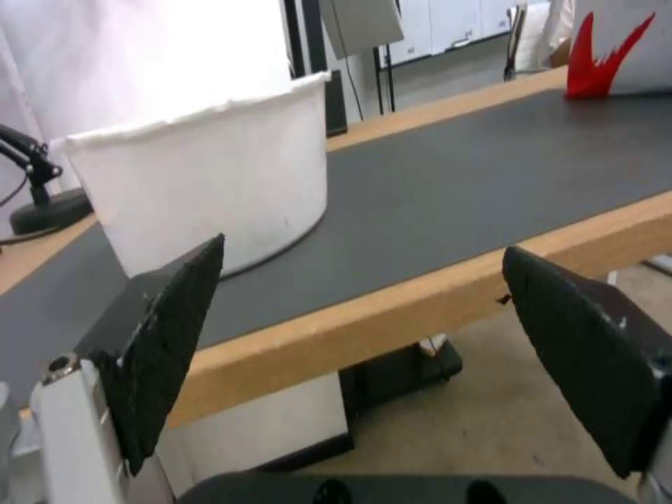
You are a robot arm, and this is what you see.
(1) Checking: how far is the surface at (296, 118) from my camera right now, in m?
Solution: About 0.261 m.
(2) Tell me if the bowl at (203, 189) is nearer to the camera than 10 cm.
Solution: nope
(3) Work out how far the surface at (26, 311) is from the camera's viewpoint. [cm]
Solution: The depth is 29.0 cm.
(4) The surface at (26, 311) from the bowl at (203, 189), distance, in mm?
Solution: Just about 196 mm.
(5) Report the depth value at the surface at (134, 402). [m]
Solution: Close to 0.076 m.
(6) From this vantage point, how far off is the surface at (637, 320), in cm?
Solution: 7.8 cm or so.
